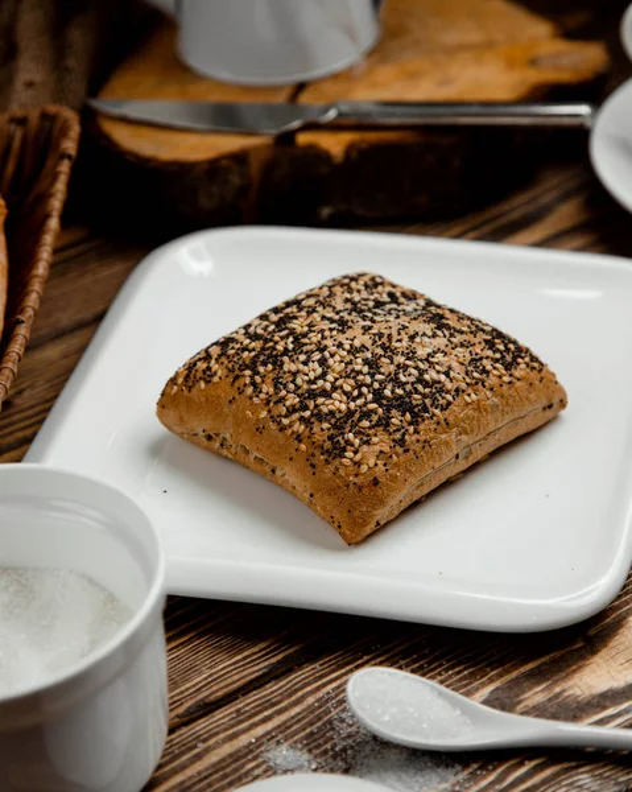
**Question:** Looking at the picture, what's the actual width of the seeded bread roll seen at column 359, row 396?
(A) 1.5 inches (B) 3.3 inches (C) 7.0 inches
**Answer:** B

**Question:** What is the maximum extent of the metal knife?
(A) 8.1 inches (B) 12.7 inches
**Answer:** A

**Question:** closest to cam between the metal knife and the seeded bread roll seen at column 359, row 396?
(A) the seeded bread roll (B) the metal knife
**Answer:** A

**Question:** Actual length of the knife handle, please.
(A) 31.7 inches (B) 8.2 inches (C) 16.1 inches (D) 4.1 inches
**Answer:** D

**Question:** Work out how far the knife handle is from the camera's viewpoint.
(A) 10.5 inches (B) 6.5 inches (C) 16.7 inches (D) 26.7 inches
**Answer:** D

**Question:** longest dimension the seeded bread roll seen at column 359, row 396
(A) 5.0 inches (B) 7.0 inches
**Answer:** A

